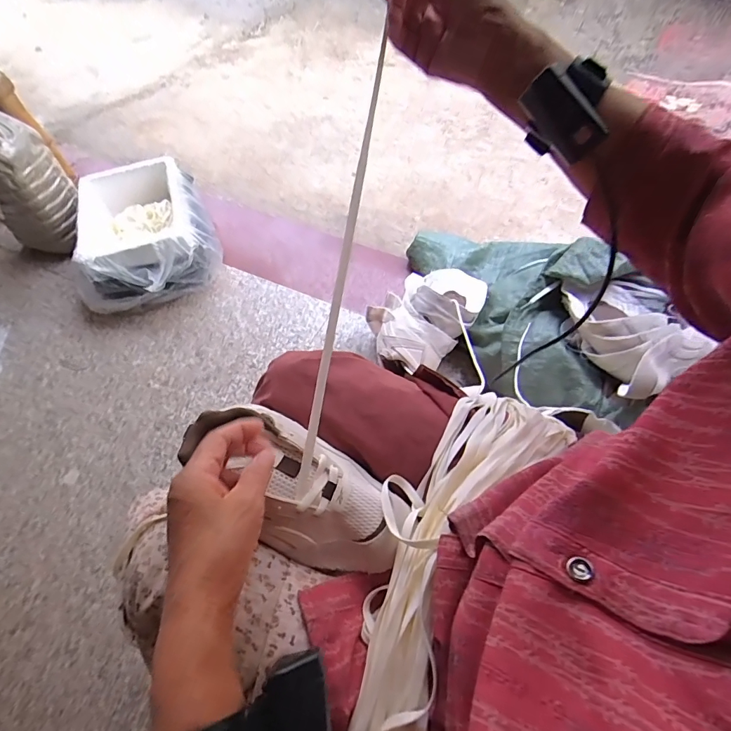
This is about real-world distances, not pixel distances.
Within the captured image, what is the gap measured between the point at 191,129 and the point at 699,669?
2015 millimetres

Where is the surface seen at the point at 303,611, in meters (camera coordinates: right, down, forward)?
(-0.050, 0.199, 0.340)

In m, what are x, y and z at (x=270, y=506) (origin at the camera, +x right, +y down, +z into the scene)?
(-0.081, 0.121, 0.363)

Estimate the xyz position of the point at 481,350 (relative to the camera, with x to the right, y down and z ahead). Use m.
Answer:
(0.239, -0.030, 0.877)

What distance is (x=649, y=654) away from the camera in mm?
191

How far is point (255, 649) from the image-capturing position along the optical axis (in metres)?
0.327

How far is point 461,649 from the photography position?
10.39 inches

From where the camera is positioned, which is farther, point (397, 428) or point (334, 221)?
point (334, 221)

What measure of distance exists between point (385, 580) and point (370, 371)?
213 millimetres

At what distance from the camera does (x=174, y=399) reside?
95.7 centimetres

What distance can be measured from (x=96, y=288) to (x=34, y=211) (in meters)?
0.310

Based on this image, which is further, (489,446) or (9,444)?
(9,444)

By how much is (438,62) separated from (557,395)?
0.589 m

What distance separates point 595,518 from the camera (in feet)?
0.746

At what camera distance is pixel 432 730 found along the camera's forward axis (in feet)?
0.950

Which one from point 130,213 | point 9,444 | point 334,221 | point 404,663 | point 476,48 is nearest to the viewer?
point 404,663

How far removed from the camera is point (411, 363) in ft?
2.759

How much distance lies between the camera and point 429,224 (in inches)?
51.05

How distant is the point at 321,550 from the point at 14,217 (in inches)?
50.34

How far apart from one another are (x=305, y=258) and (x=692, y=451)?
41.15 inches

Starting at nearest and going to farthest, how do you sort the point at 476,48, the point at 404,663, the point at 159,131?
the point at 404,663 < the point at 476,48 < the point at 159,131

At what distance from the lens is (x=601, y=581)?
212 mm
